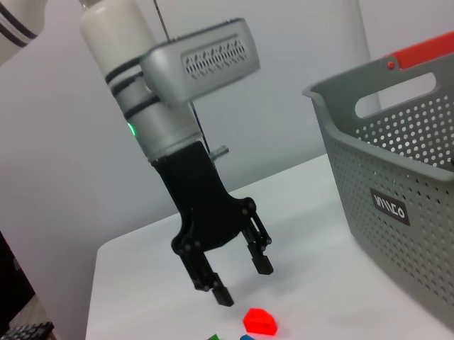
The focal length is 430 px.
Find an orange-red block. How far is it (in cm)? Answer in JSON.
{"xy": [260, 321], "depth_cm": 43.4}
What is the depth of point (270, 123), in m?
0.859
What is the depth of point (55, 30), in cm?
71.8
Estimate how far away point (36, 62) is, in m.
0.725
